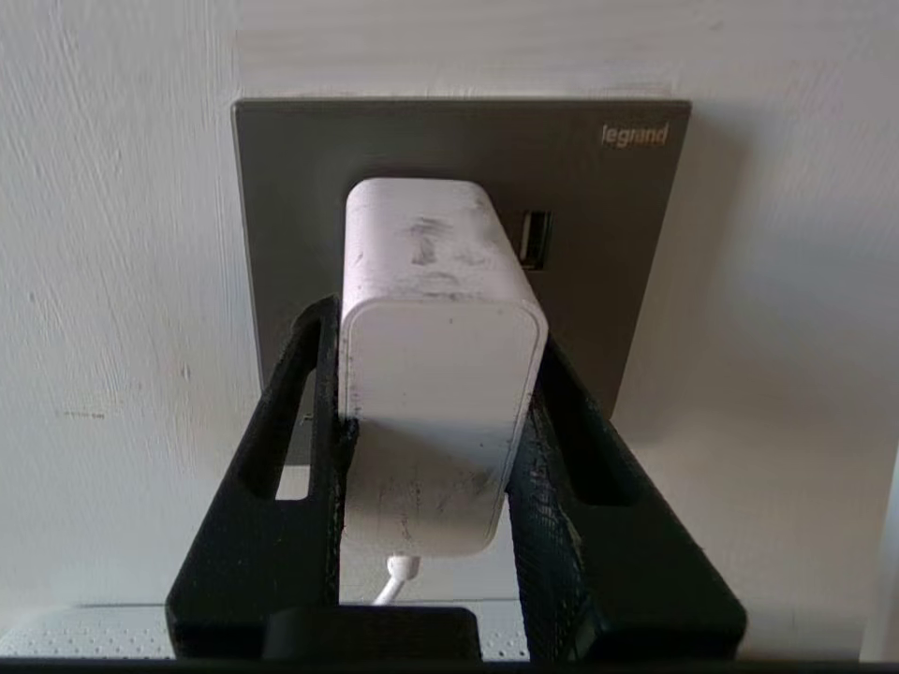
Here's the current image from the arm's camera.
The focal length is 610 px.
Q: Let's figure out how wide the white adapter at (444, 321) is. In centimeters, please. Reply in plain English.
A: Edge to edge, the white adapter at (444, 321) spans 3.0 centimeters.
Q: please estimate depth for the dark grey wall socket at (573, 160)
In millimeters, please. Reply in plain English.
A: The z-distance from the camera to the dark grey wall socket at (573, 160) is 127 millimeters.
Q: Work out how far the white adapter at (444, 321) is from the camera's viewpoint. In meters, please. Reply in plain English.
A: The white adapter at (444, 321) has a depth from the camera of 0.089 meters.
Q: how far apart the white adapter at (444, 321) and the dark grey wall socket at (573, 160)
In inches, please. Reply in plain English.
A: Going straight from the white adapter at (444, 321) to the dark grey wall socket at (573, 160) covers 2.4 inches.
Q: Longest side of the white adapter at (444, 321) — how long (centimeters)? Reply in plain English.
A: The span of the white adapter at (444, 321) along its longest direction is 7.4 centimeters.
